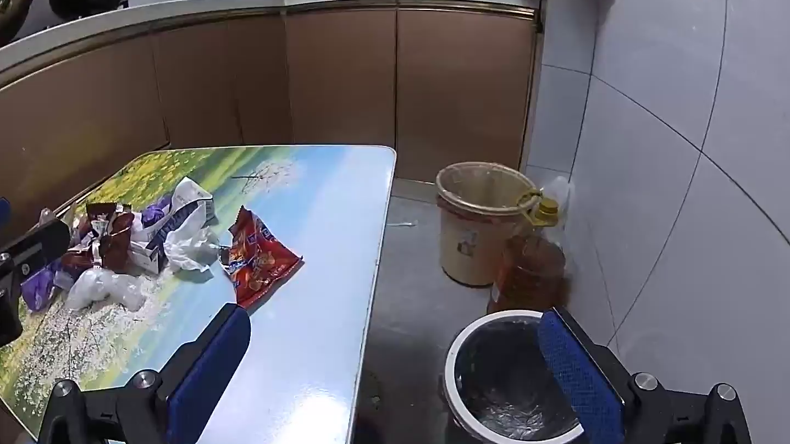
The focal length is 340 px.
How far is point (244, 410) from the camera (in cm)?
19.2
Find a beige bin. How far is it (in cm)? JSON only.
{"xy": [473, 260], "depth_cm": 87.1}
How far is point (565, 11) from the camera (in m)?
0.68
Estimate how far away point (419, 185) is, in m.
1.29
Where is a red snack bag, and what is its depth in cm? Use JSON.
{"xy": [256, 260], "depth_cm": 28.9}
